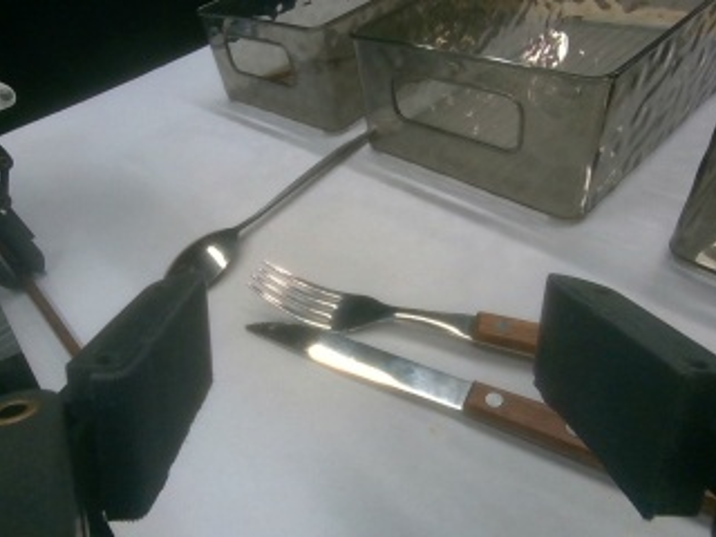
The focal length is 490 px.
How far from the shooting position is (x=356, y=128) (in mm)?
360

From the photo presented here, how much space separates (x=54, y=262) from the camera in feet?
0.962

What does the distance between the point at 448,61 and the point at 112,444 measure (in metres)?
0.234

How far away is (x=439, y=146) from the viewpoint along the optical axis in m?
0.284

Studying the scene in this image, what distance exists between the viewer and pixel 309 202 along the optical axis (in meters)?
0.300

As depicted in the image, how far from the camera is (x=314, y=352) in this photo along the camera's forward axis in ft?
0.703

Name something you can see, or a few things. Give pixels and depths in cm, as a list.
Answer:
- fork (336, 303): 23.4 cm
- wooden-handled knife (381, 370): 20.3 cm

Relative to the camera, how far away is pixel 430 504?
16.4 centimetres

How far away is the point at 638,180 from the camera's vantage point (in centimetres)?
27.1

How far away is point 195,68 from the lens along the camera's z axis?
0.505 metres

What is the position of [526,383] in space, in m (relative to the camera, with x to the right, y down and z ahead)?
(0.065, 0.045, 0.193)

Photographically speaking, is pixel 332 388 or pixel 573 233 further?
pixel 573 233

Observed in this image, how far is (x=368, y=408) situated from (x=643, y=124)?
19.7cm

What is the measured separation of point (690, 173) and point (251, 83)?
0.309 meters

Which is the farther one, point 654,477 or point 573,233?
point 573,233

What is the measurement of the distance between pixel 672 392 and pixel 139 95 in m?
0.518

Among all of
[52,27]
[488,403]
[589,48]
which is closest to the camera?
[488,403]

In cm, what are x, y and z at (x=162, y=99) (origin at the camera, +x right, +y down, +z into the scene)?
(-18.8, -16.2, 45.5)
